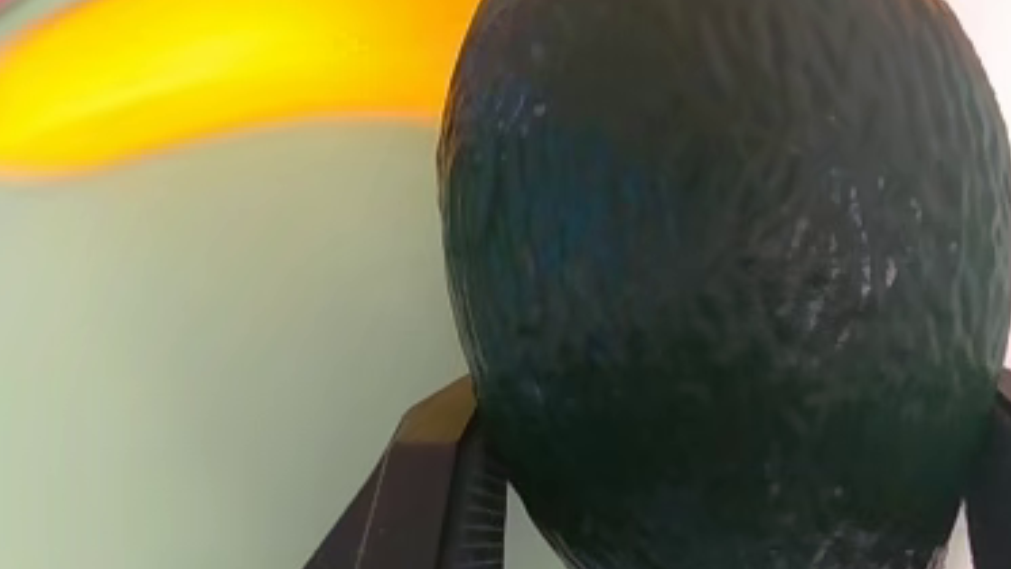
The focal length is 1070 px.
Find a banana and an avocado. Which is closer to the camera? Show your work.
Banana: pixel (201, 33), depth ≈ 22.5 cm
Avocado: pixel (730, 182), depth ≈ 9.1 cm
Comparison: 9.1 < 22.5
Closer to the camera: avocado
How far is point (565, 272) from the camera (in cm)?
9.7
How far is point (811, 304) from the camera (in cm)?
9.4
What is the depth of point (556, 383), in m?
0.101
